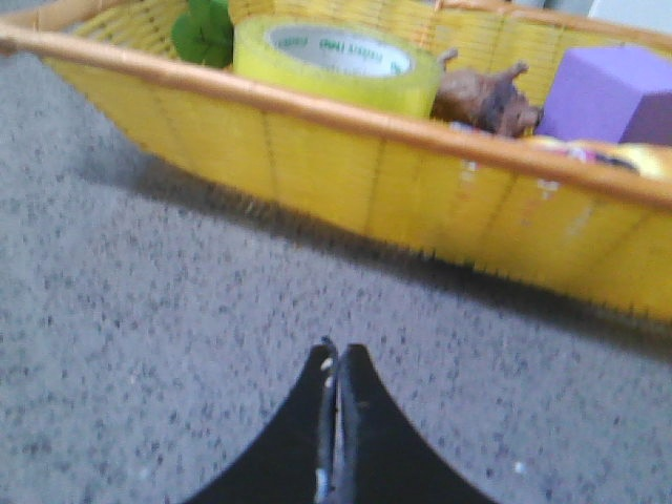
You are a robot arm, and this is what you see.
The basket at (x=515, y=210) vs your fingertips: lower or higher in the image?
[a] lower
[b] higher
b
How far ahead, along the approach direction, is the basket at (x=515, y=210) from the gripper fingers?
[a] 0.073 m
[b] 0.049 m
a
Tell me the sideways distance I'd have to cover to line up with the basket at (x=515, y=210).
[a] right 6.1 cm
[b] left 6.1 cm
a
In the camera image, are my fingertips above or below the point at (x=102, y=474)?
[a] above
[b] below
a
